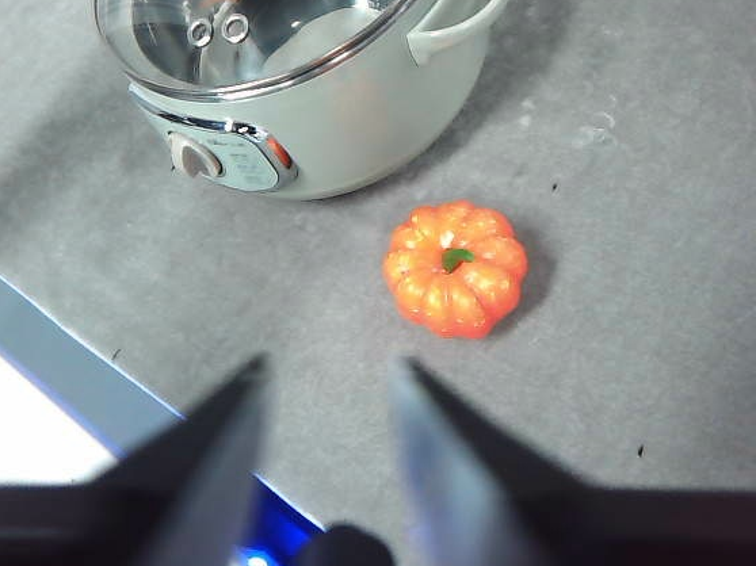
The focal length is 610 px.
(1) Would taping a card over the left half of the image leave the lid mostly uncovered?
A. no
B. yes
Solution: A. no
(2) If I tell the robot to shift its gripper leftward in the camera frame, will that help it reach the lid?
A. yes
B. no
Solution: A. yes
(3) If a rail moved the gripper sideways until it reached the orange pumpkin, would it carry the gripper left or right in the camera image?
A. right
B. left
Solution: A. right
